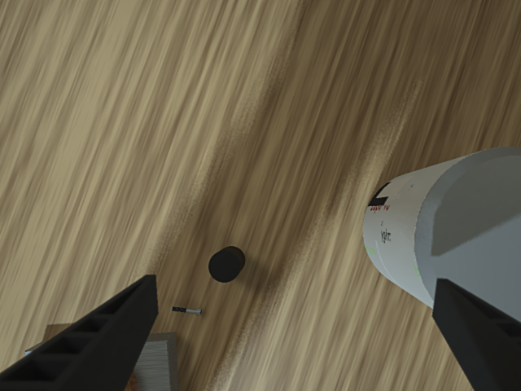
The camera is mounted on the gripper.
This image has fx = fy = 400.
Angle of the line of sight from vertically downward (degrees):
4 deg
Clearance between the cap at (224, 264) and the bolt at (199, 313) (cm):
3 centimetres
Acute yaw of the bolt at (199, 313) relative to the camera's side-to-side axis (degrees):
7 deg
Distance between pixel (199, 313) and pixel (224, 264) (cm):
5 centimetres
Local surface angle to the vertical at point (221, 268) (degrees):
90 deg
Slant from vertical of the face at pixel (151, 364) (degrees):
90 deg
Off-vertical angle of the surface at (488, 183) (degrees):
90 deg
